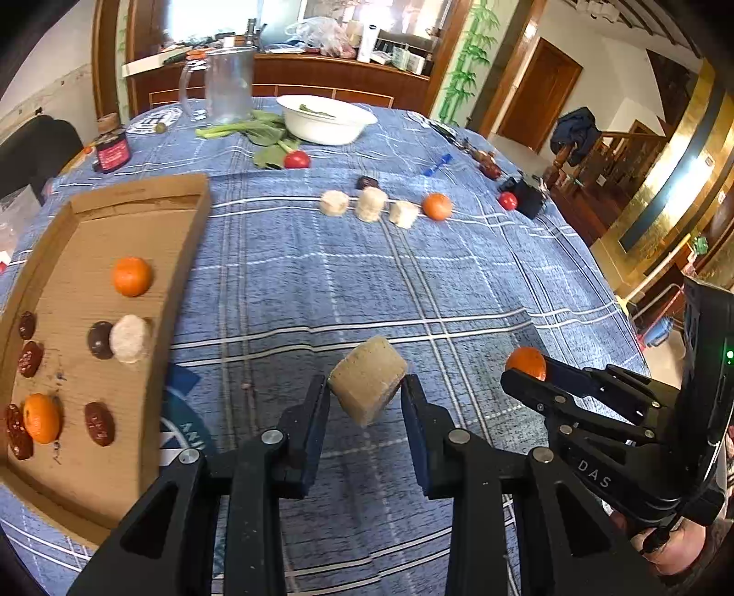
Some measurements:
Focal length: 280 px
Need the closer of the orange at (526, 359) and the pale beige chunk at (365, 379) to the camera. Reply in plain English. From the camera's viewpoint, the closer of the orange at (526, 359) and the pale beige chunk at (365, 379) is the pale beige chunk.
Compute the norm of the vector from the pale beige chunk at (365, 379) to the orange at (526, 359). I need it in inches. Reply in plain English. A string stretched from the pale beige chunk at (365, 379) to the orange at (526, 359) would measure 4.9 inches.
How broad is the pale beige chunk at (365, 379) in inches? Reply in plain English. To grasp the pale beige chunk at (365, 379), the gripper must open about 1.2 inches.
